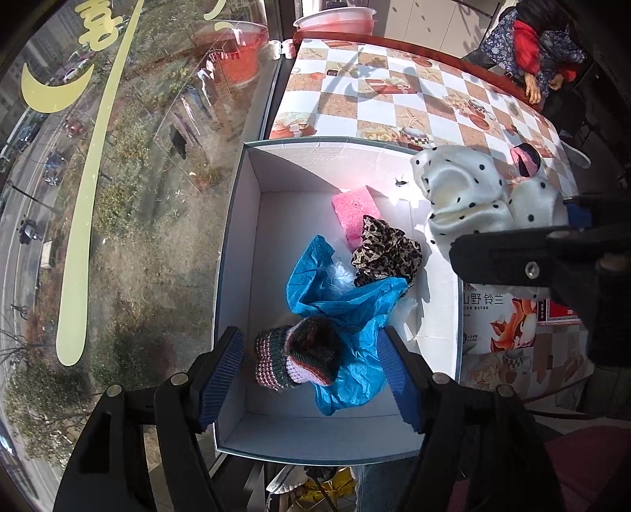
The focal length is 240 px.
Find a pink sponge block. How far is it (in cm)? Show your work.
Position in the image: (351, 205)
Edge pixels: (340, 224), (378, 209)
Size in pixels = √((378 − 340)² + (224 − 209)²) = 41 px
Physical size ≈ 4.8 cm
Distance = focal length × physical size / size in pixels = 240 × 4.8 / 41 = 28.1 cm
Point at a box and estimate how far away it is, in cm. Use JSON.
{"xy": [286, 182], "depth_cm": 27.8}
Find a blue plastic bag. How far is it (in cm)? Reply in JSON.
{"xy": [358, 315], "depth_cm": 20.8}
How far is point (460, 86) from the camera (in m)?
0.354
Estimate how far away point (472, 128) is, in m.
0.330
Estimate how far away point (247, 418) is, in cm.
22.5
